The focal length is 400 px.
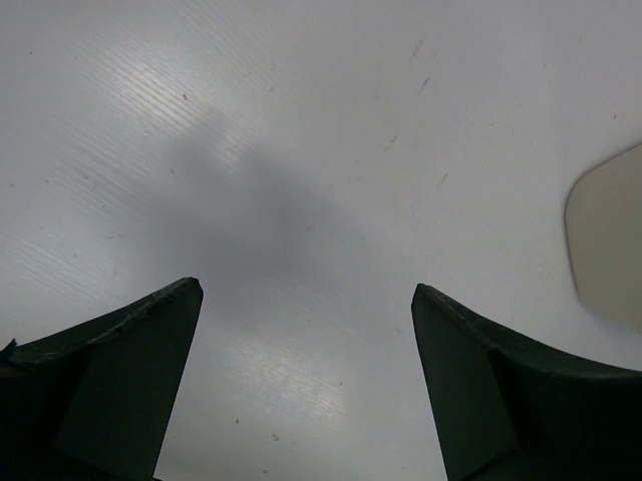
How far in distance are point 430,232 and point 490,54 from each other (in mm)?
166

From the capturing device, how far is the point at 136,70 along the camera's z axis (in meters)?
0.273

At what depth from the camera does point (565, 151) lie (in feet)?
1.294

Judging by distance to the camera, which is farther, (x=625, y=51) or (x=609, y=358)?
(x=609, y=358)

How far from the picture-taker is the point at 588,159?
40.5 cm

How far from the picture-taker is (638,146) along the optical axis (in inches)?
15.92

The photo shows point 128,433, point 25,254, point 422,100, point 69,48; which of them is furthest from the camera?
point 422,100

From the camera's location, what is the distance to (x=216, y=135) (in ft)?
0.978

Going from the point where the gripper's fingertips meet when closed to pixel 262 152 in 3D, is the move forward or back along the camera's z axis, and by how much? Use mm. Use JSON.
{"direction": "forward", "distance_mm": 161}

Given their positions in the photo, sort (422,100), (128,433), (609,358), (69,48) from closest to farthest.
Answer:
(128,433) < (69,48) < (422,100) < (609,358)

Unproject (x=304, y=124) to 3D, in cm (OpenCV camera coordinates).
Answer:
(-1.3, -9.5, 31.4)

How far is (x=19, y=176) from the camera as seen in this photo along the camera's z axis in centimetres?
26.9

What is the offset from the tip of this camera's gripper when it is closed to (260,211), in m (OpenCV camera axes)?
(-0.044, -0.043, 0.173)

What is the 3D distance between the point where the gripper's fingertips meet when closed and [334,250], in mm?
201

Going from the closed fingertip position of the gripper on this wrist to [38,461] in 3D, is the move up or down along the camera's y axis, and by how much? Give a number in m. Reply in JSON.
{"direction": "down", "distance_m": 0.022}

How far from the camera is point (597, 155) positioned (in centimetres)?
40.7

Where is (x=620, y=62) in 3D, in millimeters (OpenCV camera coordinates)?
(296, -180, 386)

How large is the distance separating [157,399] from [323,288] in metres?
0.247

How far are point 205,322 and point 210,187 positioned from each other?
0.374 feet

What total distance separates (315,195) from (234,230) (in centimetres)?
7.3

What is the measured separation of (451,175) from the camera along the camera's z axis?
0.364 meters

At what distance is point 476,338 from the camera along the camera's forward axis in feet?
0.297

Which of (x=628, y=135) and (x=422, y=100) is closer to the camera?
(x=422, y=100)

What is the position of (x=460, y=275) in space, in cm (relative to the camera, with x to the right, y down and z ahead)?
(14.0, 3.1, 39.5)

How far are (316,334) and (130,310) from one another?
0.891 feet

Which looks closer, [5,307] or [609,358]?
[5,307]

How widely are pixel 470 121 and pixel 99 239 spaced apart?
12.85 inches
